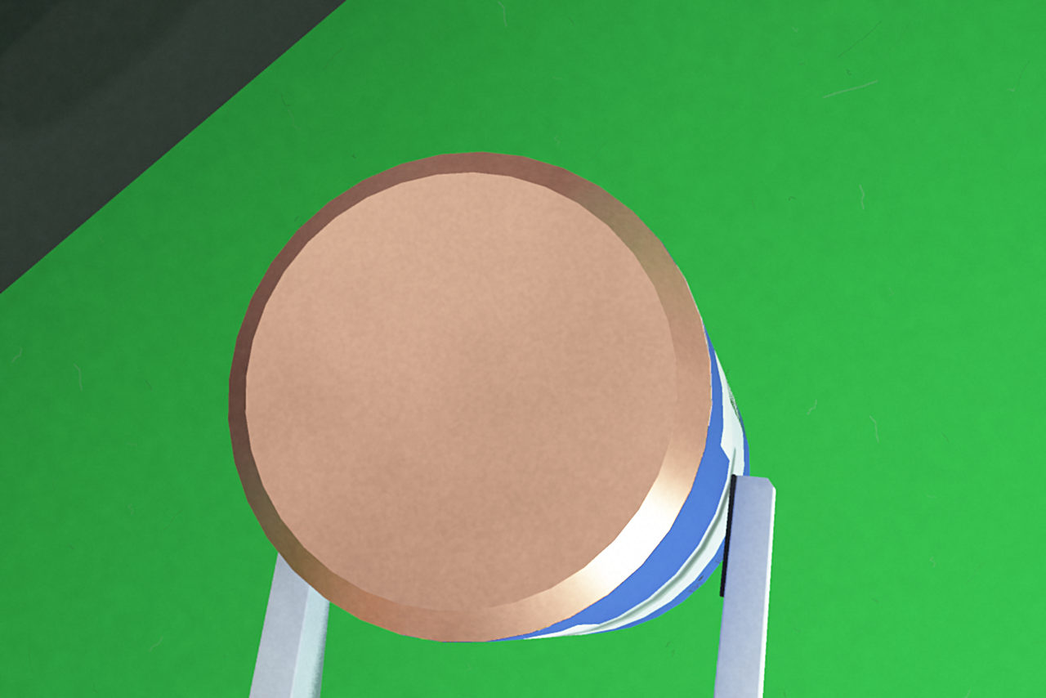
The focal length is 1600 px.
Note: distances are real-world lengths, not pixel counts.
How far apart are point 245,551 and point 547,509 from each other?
311 millimetres

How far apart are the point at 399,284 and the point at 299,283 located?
0.01 metres

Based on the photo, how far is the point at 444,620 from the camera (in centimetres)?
20.6

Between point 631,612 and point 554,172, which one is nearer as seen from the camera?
point 554,172

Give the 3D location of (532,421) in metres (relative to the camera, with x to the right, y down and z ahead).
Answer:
(0.001, 0.009, 0.206)

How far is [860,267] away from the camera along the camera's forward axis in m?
0.51

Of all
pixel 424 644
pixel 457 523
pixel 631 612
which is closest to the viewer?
pixel 457 523

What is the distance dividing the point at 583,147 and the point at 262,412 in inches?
12.22

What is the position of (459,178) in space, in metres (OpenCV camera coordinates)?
(-0.008, -0.023, 0.213)

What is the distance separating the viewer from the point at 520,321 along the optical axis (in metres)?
0.21

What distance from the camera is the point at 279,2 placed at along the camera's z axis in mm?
472

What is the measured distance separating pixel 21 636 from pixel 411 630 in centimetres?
32.5

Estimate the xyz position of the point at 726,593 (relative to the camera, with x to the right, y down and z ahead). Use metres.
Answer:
(0.032, 0.039, 0.253)

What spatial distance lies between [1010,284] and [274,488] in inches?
13.85

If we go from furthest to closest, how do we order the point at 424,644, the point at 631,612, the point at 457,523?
the point at 424,644 → the point at 631,612 → the point at 457,523

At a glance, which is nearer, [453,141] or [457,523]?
[457,523]

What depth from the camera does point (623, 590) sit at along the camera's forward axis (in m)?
0.21

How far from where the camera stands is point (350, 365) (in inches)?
8.35

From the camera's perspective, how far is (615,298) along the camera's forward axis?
207 millimetres

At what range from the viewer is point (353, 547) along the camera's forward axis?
0.682 ft

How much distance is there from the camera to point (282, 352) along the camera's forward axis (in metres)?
0.21

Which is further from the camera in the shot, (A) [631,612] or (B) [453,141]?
(B) [453,141]

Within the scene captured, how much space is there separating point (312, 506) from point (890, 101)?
0.35 meters
